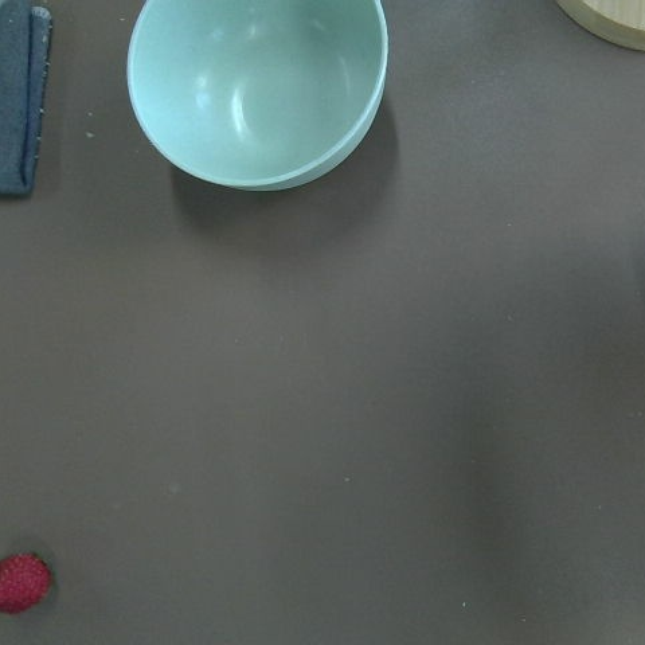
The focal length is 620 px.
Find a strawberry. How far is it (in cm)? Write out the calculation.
Pixel: (18, 581)
Endpoints: (16, 555), (16, 613)
Size in pixels = 613 - 555 = 58 px
True size ~ 3.0 cm
Depth = focal length * true size / size in pixels = 620 * 3.0 / 58 = 32.1 cm
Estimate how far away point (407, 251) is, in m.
0.347
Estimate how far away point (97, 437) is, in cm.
35.9
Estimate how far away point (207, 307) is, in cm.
35.9
